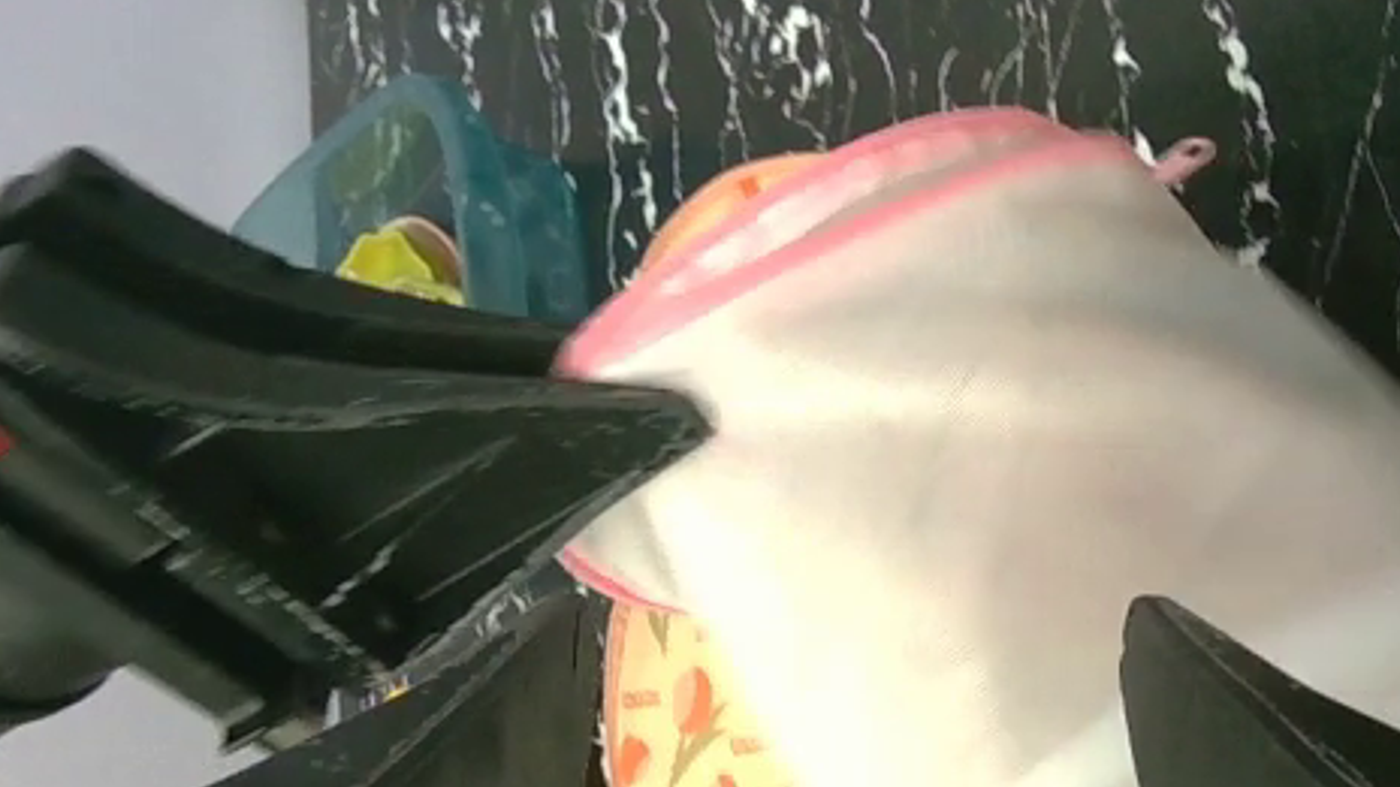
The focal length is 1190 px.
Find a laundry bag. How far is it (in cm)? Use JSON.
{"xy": [1006, 405], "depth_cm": 22.4}
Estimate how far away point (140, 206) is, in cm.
21.2
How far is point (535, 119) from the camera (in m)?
0.648
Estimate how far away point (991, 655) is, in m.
0.224
